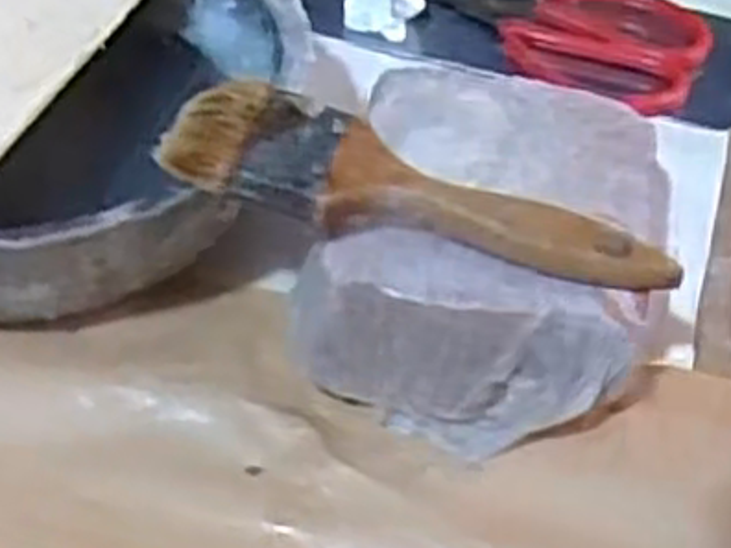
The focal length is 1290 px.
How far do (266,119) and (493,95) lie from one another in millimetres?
117

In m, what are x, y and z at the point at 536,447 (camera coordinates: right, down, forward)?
(0.060, 0.061, 0.454)

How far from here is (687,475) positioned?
17.81 inches

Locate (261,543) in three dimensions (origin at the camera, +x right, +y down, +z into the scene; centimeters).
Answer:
(-3.5, 9.0, 43.0)

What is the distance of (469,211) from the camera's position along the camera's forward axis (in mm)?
437

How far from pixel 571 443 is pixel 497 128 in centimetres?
12.7

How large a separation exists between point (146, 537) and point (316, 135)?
0.484 feet

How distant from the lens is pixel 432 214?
439 millimetres

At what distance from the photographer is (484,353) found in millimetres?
436

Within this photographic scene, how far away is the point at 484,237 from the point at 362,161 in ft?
0.160

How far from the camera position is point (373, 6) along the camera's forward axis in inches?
25.52

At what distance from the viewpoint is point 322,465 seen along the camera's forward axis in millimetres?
449

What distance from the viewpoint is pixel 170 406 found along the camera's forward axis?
0.463 meters

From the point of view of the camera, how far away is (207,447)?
1.492ft

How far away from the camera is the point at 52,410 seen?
1.517 ft

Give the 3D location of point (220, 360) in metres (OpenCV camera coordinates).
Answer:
(-0.054, 0.032, 0.480)

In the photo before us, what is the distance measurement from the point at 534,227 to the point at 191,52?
0.200 meters

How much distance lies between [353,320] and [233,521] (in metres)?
0.079
